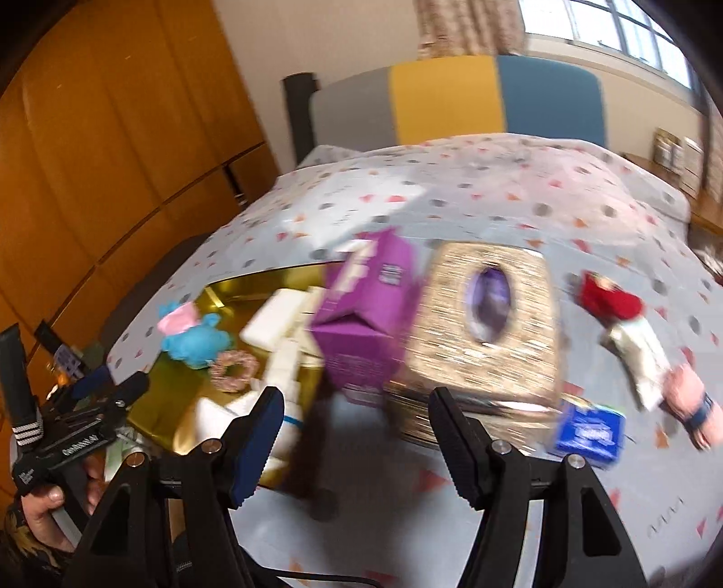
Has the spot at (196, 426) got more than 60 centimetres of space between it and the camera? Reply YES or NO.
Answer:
NO
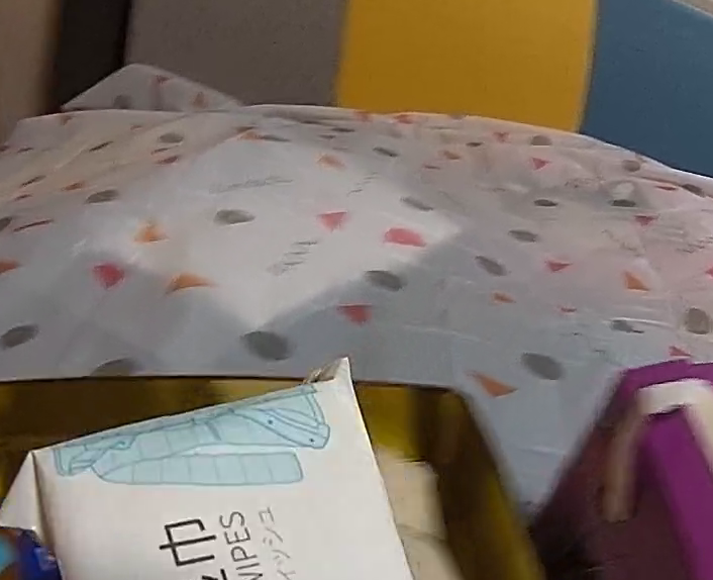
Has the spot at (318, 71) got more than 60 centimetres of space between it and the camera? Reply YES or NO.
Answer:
YES
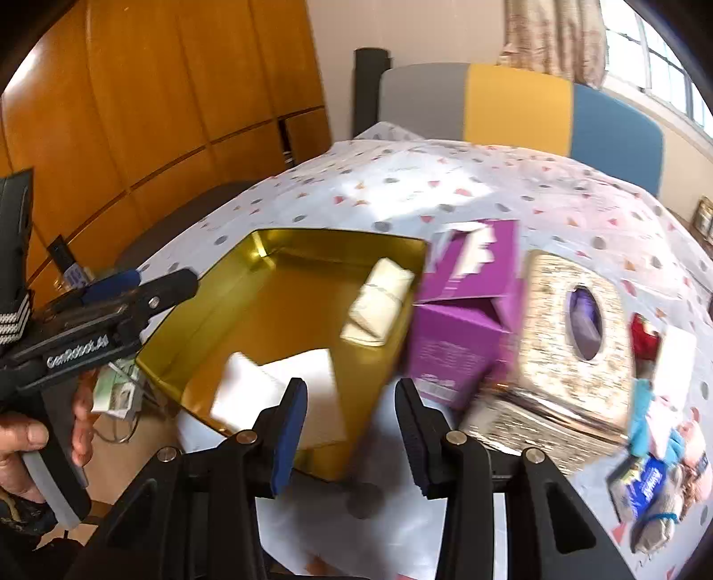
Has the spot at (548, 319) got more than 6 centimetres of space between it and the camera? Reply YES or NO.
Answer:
YES
